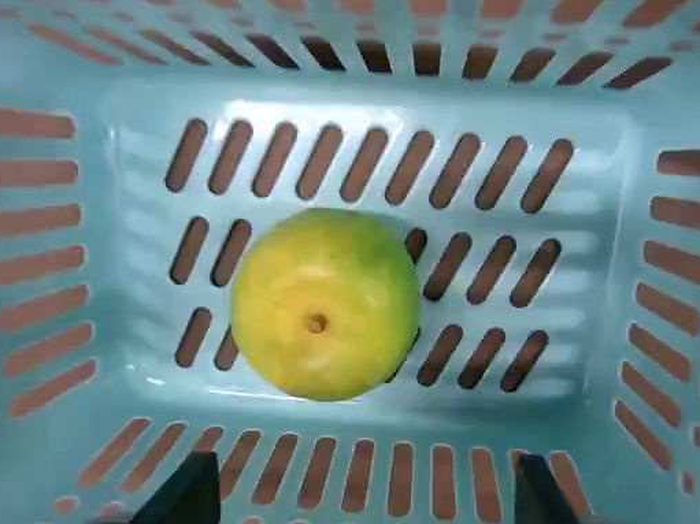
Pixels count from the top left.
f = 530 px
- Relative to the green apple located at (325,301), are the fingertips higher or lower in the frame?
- Lower
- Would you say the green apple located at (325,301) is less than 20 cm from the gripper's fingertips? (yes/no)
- Yes
